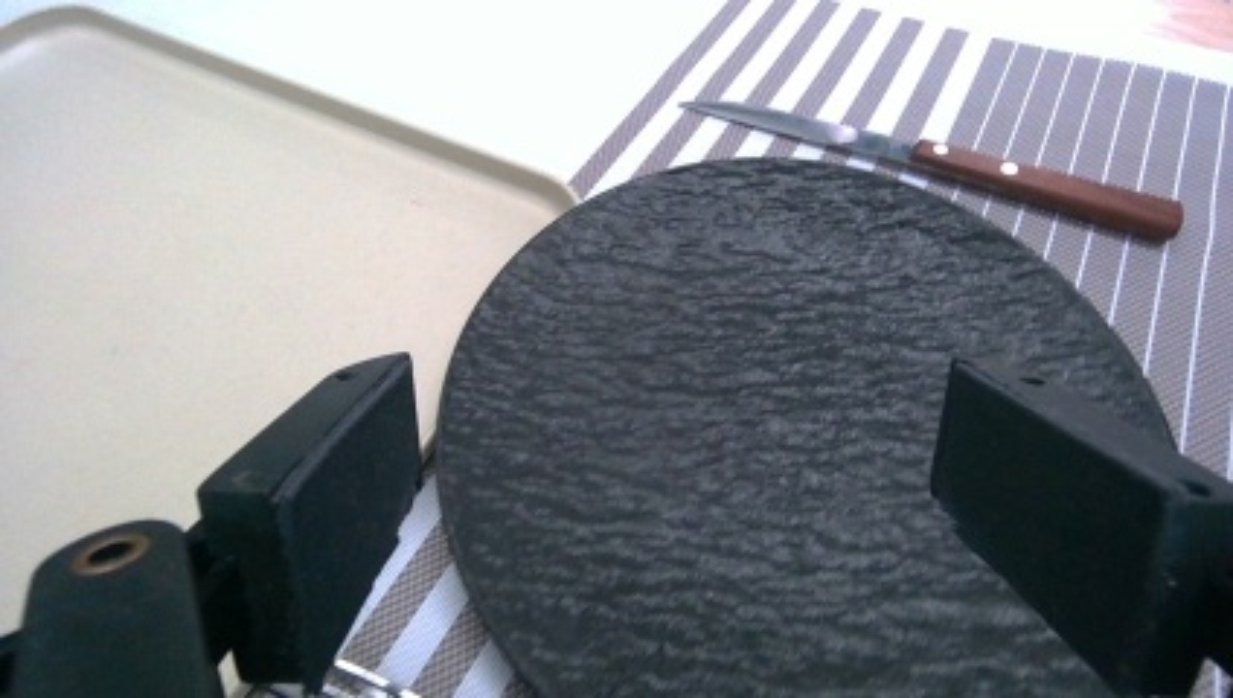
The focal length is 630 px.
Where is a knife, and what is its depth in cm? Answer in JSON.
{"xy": [1123, 210], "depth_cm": 23.8}
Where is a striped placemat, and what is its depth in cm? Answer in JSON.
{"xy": [1118, 123], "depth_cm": 28.0}
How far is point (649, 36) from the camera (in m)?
0.34
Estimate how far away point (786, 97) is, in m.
0.30
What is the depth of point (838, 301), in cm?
21.4
